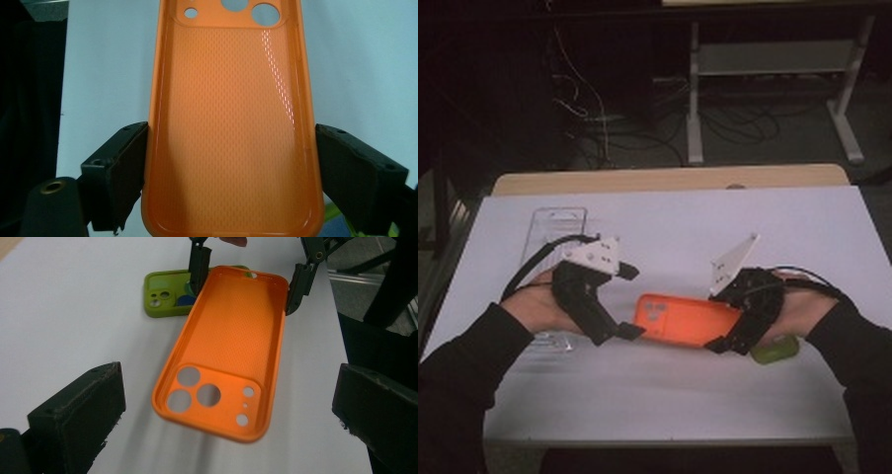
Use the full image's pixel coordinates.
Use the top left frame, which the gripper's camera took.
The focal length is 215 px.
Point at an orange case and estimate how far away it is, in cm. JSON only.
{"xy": [231, 123], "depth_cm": 9.4}
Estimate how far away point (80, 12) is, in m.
0.218
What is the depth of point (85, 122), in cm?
18.3
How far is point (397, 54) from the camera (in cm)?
20.3
